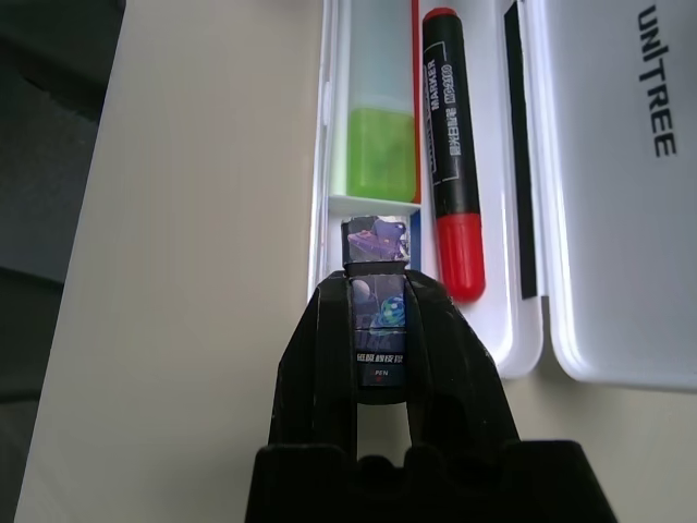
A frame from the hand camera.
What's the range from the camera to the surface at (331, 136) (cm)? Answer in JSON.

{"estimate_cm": 17}

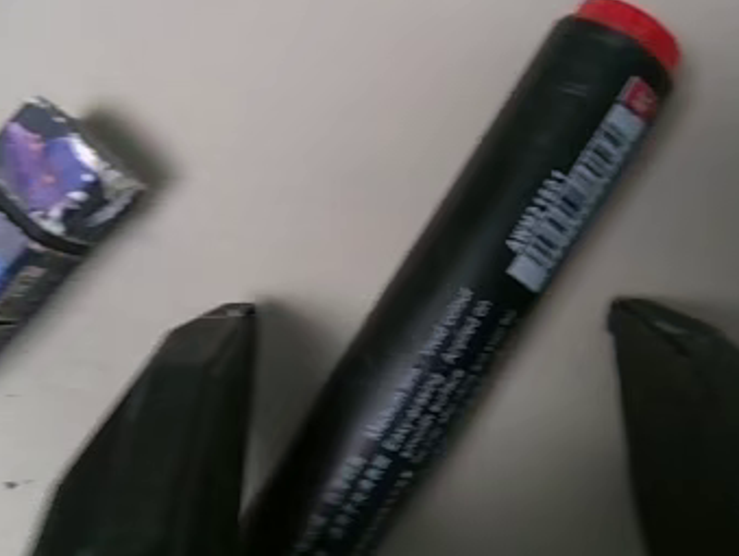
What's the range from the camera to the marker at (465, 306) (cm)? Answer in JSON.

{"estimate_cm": 11}

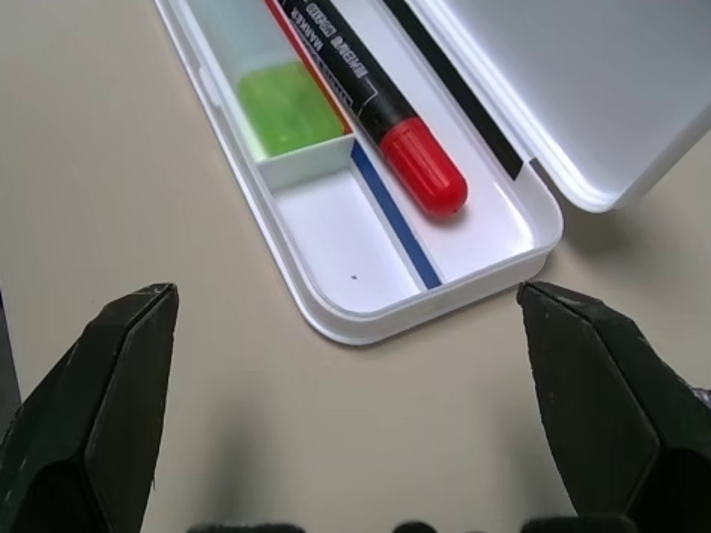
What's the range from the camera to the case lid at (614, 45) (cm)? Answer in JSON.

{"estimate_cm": 16}

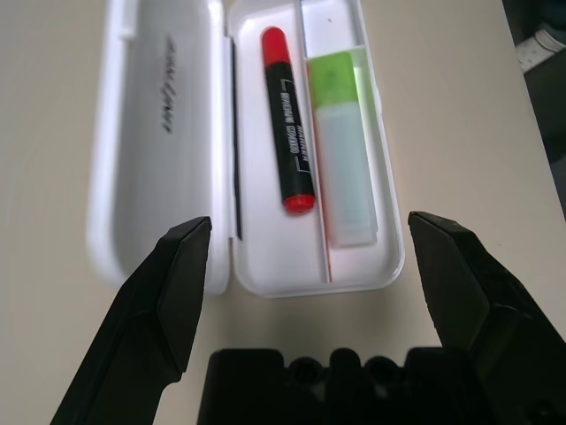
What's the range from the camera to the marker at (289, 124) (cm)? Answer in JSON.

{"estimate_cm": 19}

